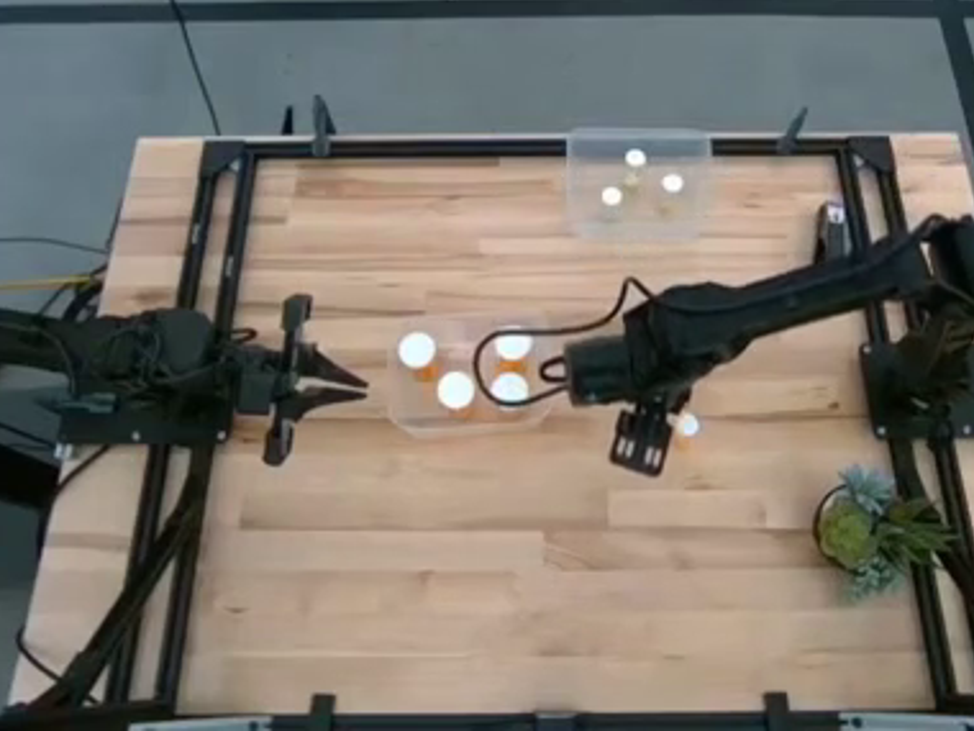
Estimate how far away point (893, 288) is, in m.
0.65
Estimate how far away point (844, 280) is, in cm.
67.1
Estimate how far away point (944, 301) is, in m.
0.66
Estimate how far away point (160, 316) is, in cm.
79.7
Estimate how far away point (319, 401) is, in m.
0.88
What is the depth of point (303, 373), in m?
0.86
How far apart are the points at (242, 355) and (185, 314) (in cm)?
6.7
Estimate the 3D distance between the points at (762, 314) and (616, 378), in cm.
15.0
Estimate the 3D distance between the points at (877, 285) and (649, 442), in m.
0.29
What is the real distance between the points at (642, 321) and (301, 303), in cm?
35.8
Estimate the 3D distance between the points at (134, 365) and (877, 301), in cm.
72.6
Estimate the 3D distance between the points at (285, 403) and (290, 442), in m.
0.07
